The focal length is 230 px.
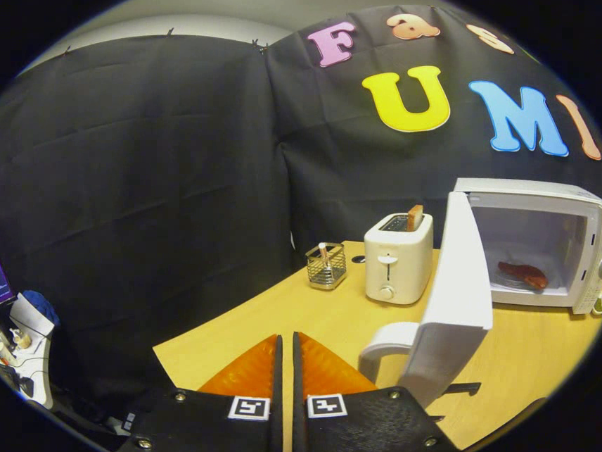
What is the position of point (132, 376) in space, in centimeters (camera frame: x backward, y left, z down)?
(-51.8, 65.6, 65.9)

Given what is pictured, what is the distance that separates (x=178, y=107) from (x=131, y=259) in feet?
2.083

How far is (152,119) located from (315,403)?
2.927 feet

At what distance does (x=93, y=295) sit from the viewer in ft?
1.562

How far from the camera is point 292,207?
1.073m

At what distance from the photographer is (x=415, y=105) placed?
2.069ft

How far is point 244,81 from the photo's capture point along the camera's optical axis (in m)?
0.817

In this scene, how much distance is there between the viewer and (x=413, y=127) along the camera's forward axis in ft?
2.195

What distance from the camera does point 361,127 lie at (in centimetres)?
78.6

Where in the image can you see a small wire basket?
(326, 265)

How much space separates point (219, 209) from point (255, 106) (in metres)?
0.548

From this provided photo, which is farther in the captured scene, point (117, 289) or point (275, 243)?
point (275, 243)

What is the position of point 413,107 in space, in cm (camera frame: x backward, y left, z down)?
(-63.9, -40.1, -48.8)

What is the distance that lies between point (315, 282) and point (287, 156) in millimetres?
697

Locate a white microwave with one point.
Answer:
[589, 226]

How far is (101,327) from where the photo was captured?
47.9cm

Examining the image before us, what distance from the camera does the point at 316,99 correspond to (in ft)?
2.779

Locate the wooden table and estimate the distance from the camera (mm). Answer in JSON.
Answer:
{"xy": [316, 317], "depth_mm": 439}

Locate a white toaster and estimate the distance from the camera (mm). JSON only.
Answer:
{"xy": [399, 260], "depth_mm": 387}

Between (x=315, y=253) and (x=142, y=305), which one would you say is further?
(x=142, y=305)

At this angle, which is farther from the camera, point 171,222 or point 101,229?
point 171,222
